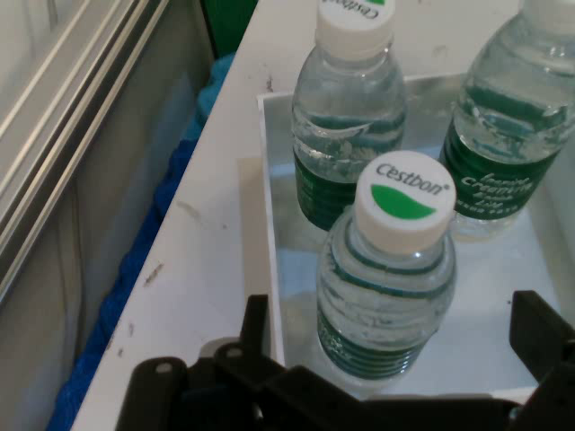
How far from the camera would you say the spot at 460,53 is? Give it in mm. That's 457 mm.
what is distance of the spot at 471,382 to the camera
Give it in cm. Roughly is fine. I'd estimate 33 cm.
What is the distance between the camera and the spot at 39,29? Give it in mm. Roughly 521 mm.
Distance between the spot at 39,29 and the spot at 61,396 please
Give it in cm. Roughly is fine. Around 36 cm, point to point.
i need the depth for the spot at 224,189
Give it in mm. Somewhere near 409 mm.
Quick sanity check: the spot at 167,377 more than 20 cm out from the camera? no
